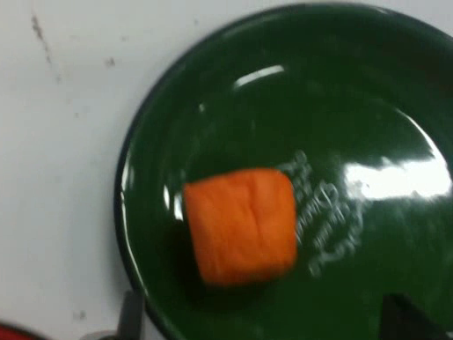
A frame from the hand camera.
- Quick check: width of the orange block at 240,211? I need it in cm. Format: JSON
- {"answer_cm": 5}
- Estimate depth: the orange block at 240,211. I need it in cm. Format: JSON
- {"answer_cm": 26}
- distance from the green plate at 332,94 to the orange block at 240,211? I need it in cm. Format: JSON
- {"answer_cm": 11}
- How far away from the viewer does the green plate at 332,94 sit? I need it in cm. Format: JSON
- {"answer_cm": 32}
